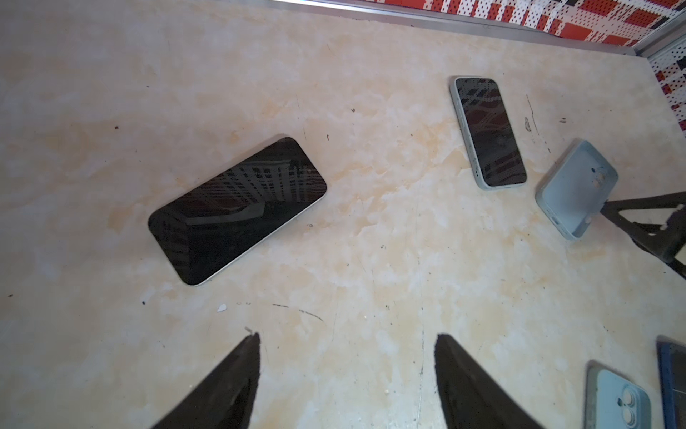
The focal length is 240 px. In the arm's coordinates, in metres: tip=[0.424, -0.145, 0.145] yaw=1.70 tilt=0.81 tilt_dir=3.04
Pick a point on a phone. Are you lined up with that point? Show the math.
Phone: at (237, 210)
Going straight down, the gripper lands at: (311, 321)
Gap right in the picture: about -0.070 m
Gap up in the picture: about 0.090 m
Picture right, in the arm's axes = (cos(yaw), sin(yaw)) = (cos(1.70), sin(1.70)) = (-0.129, 0.992)
Picture up, in the arm's axes = (-sin(yaw), cos(yaw)) = (-0.992, -0.129)
Move = gap right * picture right + gap up * picture up = -0.070 * (-0.129, 0.992) + 0.090 * (-0.992, -0.129) = (-0.080, -0.081) m
Target = tip + move = (0.424, -0.145) + (-0.080, -0.081) = (0.344, -0.226) m
Length of the move = sqrt((-0.080)^2 + (-0.081)^2) = 0.114 m
Lined up (within 0.02 m)? 0.114 >= 0.02, so no
